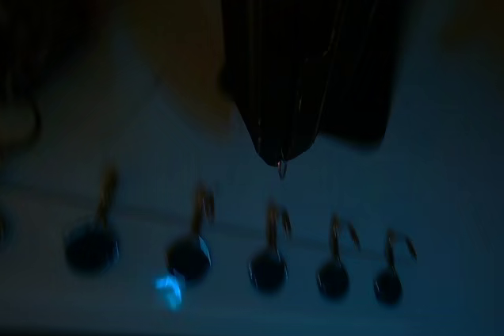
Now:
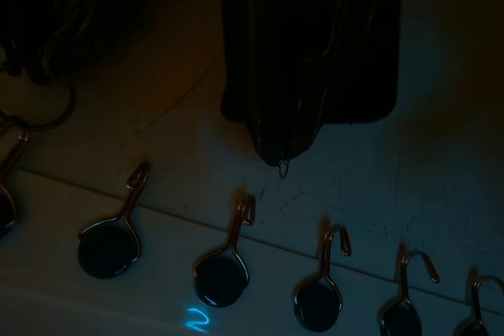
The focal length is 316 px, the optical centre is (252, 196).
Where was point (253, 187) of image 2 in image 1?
[209, 181]
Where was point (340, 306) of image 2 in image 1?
[285, 270]
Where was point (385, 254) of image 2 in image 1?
[320, 225]
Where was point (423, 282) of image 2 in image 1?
[350, 244]
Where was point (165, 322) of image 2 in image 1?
[146, 300]
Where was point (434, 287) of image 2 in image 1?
[359, 246]
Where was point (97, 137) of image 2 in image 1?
[66, 151]
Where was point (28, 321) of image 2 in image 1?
[29, 314]
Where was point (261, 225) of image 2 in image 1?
[218, 213]
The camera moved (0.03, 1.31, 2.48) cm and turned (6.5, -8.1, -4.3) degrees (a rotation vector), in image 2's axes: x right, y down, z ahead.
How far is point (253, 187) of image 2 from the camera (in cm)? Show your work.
Same point in image 1: (209, 181)
Lens distortion: small
Corrected for the turn = (209, 181) rotated by (-6.5, 8.1, 4.3) degrees = (254, 215)
Parallax in y = 215 - 187 = 28 px
Pixels from centre = 215 - 196 = 19 px
Depth = (focal length · move down - pixels from centre · move ahead) / parallax = (316 · 1.31 - 19 · 2.48) / 28 = (413.96 - 47.12) / 28 = 366.84 / 28 = 13.1 cm
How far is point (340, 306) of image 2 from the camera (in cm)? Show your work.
Same point in image 1: (285, 270)
Lens distortion: small
Corrected for the turn = (285, 270) rotated by (-6.5, 8.1, 4.3) degrees = (326, 316)
Parallax in x = 326 - 340 = -14 px
Pixels from centre = 326 - 252 = 74 px
Depth = (focal length · move right - pixels from centre · move ahead) / parallax = (316 · 0.03 - 74 · 2.48) / (-14) = (9.48 - 183.52) / (-14) = -174.04 / (-14) = 12.4 cm
